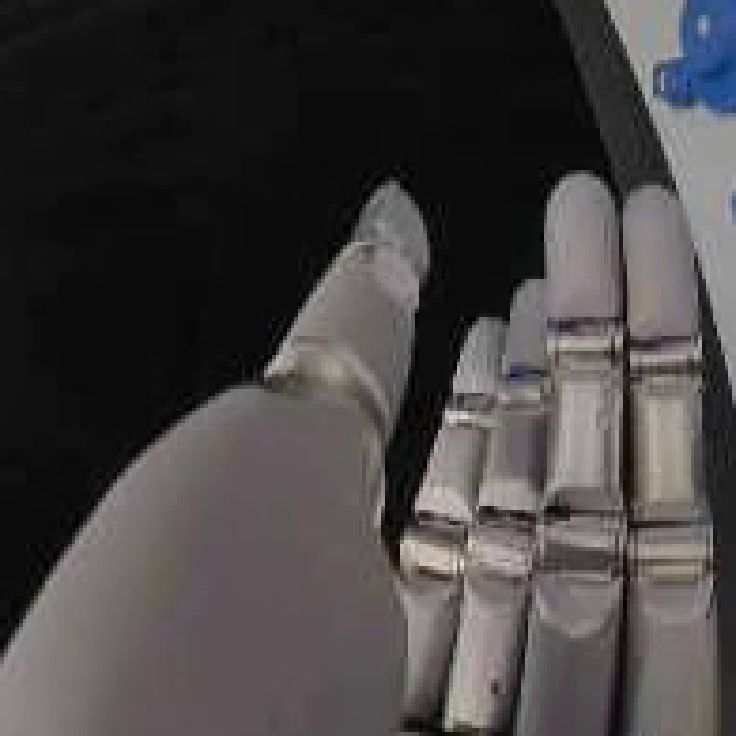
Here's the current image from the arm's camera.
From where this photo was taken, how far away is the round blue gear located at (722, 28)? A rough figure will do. 18 cm
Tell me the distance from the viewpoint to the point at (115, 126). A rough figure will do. 92 cm
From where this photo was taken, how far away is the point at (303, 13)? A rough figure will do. 104 cm
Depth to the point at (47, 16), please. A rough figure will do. 106 cm
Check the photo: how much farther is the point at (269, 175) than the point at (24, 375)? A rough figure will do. 14 cm
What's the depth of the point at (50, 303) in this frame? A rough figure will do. 78 cm
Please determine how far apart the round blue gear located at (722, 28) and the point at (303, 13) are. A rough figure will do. 103 cm
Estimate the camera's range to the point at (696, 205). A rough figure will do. 24 cm
